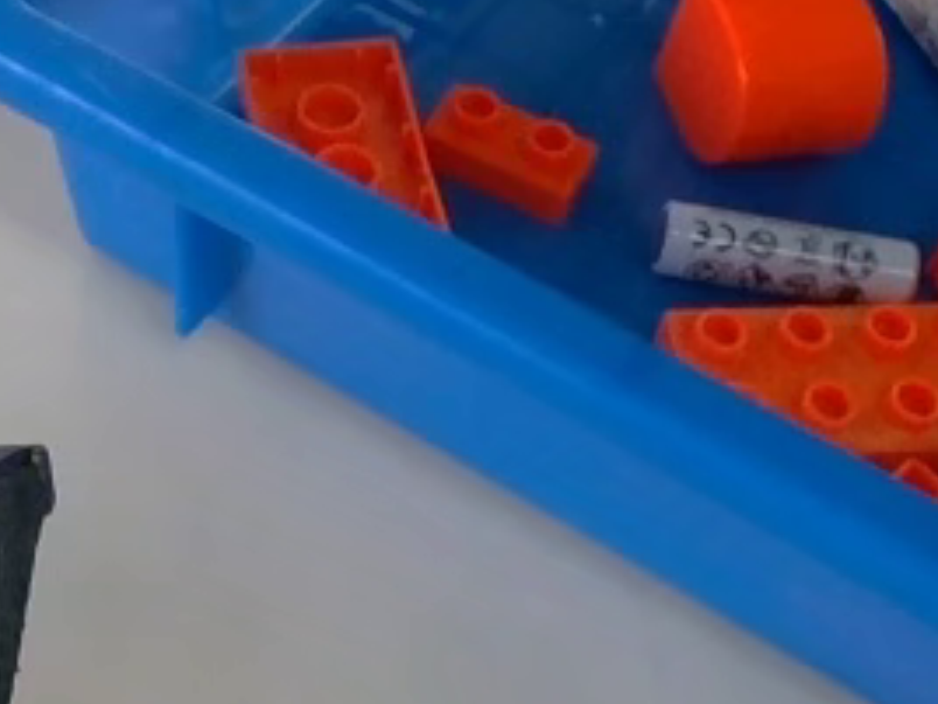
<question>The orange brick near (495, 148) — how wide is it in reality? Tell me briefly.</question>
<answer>A gripper closing on the orange brick near (495, 148) needs an opening of about 1.7cm.</answer>
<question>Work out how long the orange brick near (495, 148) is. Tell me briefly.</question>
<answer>At its longest, the orange brick near (495, 148) measures roughly 2.9cm.</answer>
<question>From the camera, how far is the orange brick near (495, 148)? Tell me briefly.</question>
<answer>The distance between the lens and the orange brick near (495, 148) is 25.0cm.</answer>
